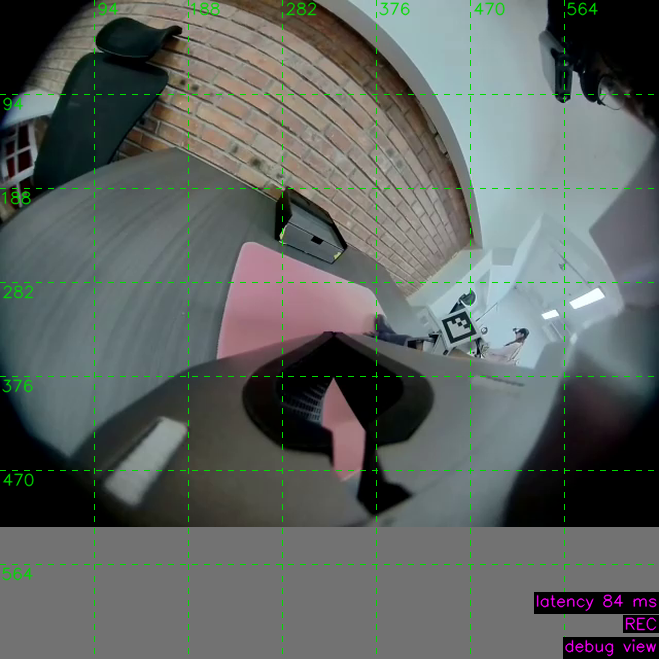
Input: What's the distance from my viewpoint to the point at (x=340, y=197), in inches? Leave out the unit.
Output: 24.7
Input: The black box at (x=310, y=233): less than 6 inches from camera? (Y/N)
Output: N
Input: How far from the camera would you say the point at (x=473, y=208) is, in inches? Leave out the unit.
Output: 28.6
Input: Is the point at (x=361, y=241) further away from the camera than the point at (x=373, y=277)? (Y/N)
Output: Y
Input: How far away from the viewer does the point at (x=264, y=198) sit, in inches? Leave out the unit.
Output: 20.3
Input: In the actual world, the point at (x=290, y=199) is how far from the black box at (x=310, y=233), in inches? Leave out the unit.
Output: 6.2
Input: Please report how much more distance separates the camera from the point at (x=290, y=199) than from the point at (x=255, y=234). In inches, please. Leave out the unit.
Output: 4.9
